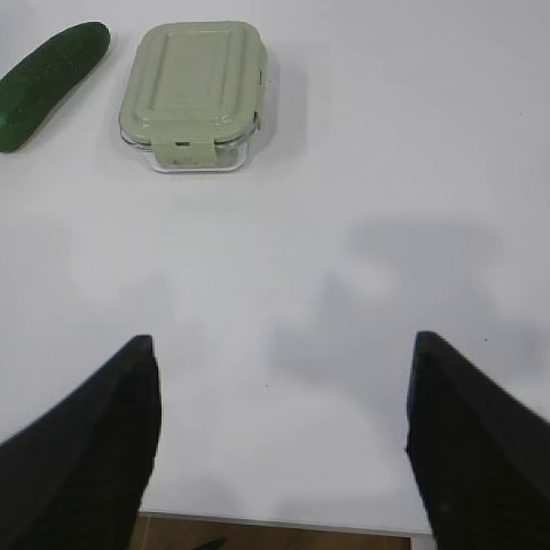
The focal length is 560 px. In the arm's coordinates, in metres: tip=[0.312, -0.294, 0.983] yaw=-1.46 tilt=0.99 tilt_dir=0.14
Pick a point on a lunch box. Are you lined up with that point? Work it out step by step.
Lunch box: at (193, 93)
Where the gripper would land if lowered vertically: (294, 517)
Error right in the picture: about -0.068 m
Error up in the picture: about 0.287 m
Picture right, in the arm's axes = (cos(yaw), sin(yaw)) = (cos(-1.46), sin(-1.46)) = (0.111, -0.994)
Picture up, in the arm's axes = (-sin(yaw), cos(yaw)) = (0.994, 0.111)
Move = error right * picture right + error up * picture up = -0.068 * (0.111, -0.994) + 0.287 * (0.994, 0.111) = (0.278, 0.099) m
Goal = tip + move = (0.312, -0.294) + (0.278, 0.099) = (0.590, -0.195) m
Length of the move = sqrt(0.278^2 + 0.099^2) = 0.295 m
Lined up (within 0.02 m)? 0.295 >= 0.02, so no
